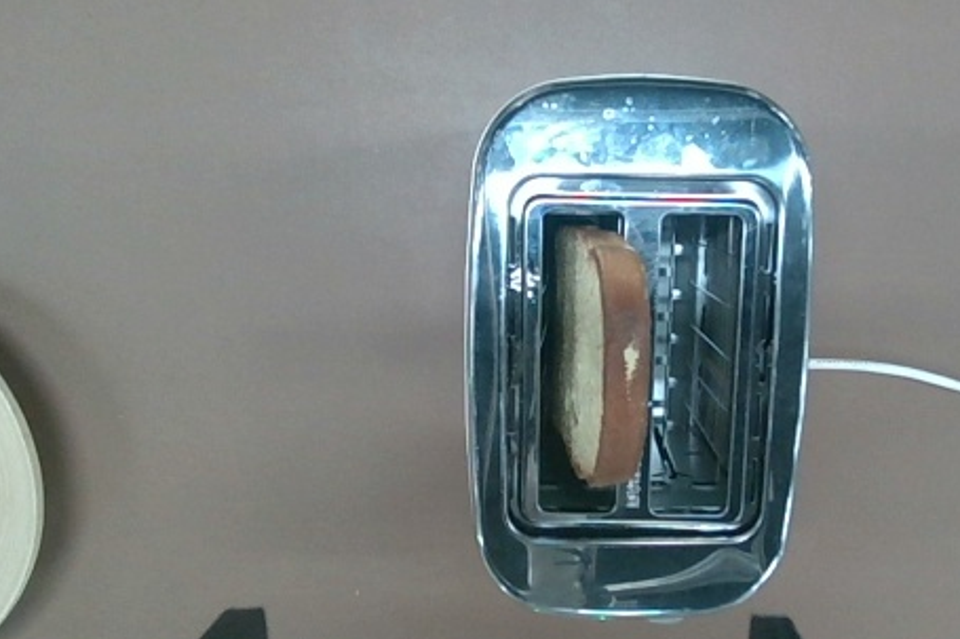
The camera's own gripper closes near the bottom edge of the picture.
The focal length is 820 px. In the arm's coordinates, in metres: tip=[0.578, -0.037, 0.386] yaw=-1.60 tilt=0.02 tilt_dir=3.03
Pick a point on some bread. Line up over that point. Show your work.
Bread: at (600, 405)
Where the gripper would land: (543, 398)
Error right in the image: about 0.024 m
Error up in the image: about 0.010 m
Image right, in the arm's axes = (cos(yaw), sin(yaw)) = (cos(-1.60), sin(-1.60)) = (-0.029, -1.000)
Image up, in the arm's axes = (-sin(yaw), cos(yaw)) = (1.000, -0.029)
Move = error right * image right + error up * image up = 0.024 * (-0.029, -1.000) + 0.010 * (1.000, -0.029) = (0.009, -0.024) m
Goal = tip + move = (0.578, -0.037) + (0.009, -0.024) = (0.587, -0.061) m
Length of the move = sqrt(0.009^2 + (-0.024)^2) = 0.026 m
Lined up before the move (within 0.02 m)? 0.026 >= 0.02, so no
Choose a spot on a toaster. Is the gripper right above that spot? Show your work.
Toaster: at (680, 165)
Where the gripper would land: (543, 398)
Error right in the image: about 0.061 m
Error up in the image: about 0.105 m
Image right, in the arm's axes = (cos(yaw), sin(yaw)) = (cos(-1.60), sin(-1.60)) = (-0.029, -1.000)
Image up, in the arm's axes = (-sin(yaw), cos(yaw)) = (1.000, -0.029)
Move = error right * image right + error up * image up = 0.061 * (-0.029, -1.000) + 0.105 * (1.000, -0.029) = (0.103, -0.064) m
Goal = tip + move = (0.578, -0.037) + (0.103, -0.064) = (0.681, -0.101) m
Length of the move = sqrt(0.103^2 + (-0.064)^2) = 0.121 m
Lined up (within 0.02 m)? 0.121 >= 0.02, so no
